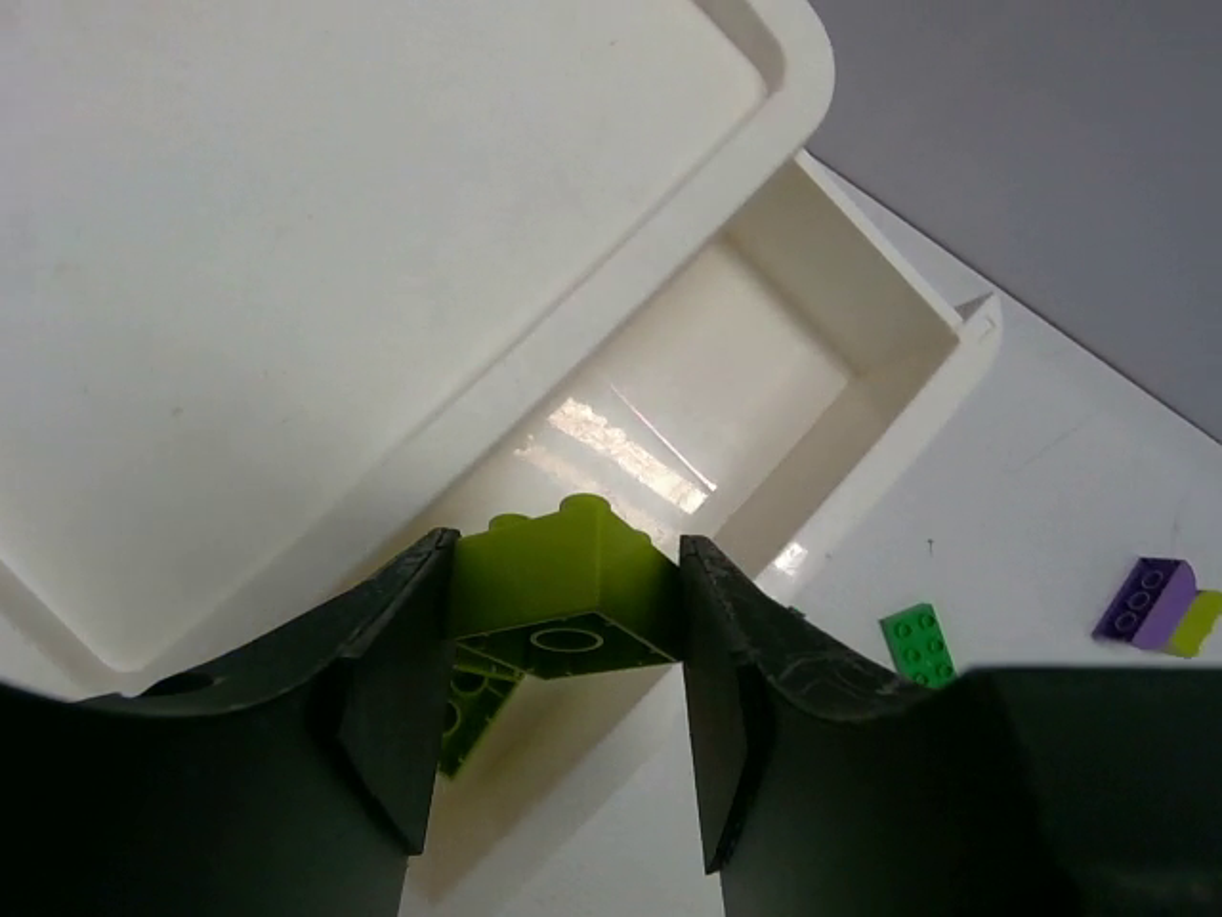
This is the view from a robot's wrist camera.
Q: Give me a length estimate for the purple lego at (1148, 610). Measure in inches. Reply in plain English.
A: About 2.3 inches.
Q: What is the depth value of the purple lego at (1148, 610), in inches? Reply in plain English.
A: The camera is 17.9 inches from the purple lego at (1148, 610).
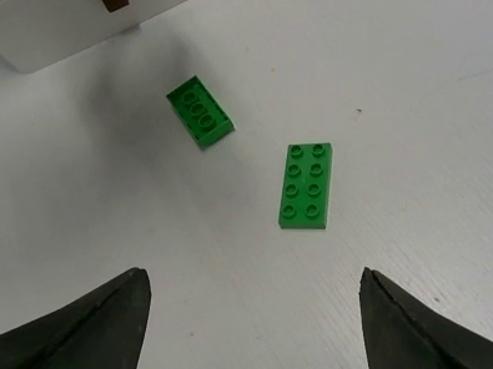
Q: What is the depth value of the green brick at (308, 163), in inches? Reply in plain English.
A: The camera is 13.7 inches from the green brick at (308, 163).
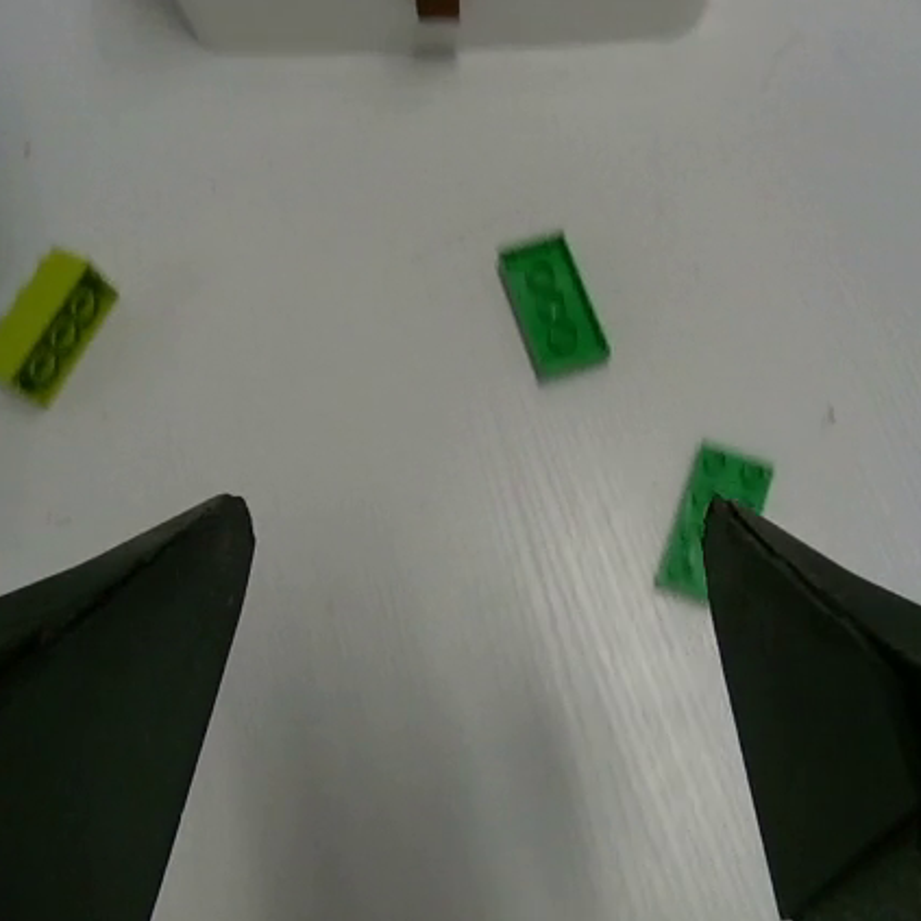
Q: What is the depth value of the yellow-green brick at (35, 347), in inches? Reply in plain English.
A: The camera is 14.4 inches from the yellow-green brick at (35, 347).
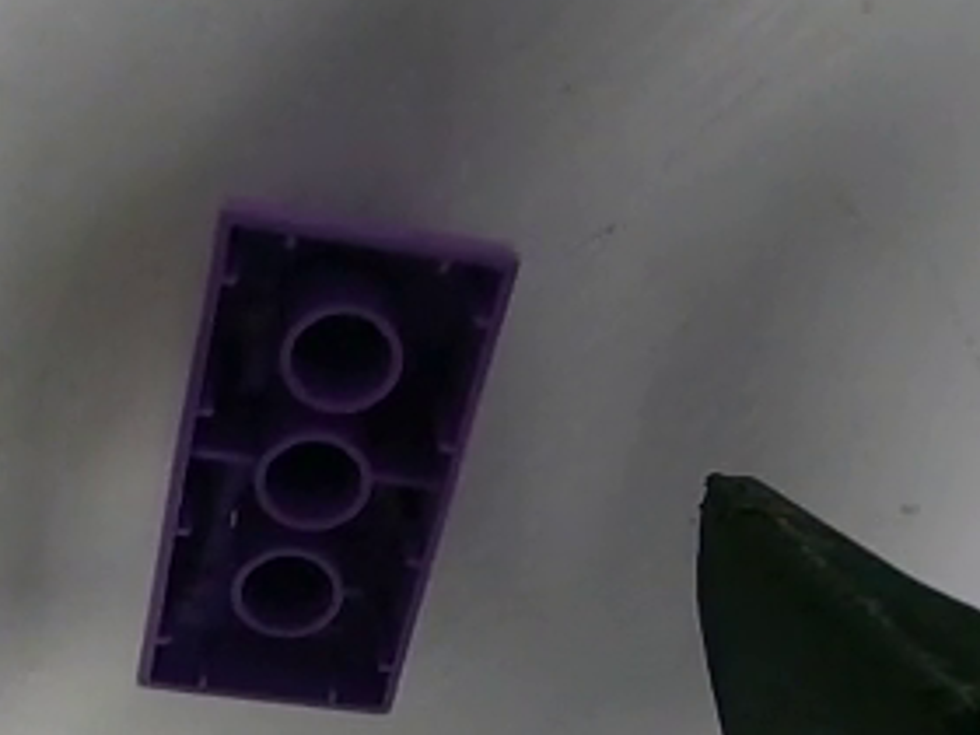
Q: What is the depth value of the purple lego, in inches? Reply in plain English.
A: The camera is 5.9 inches from the purple lego.
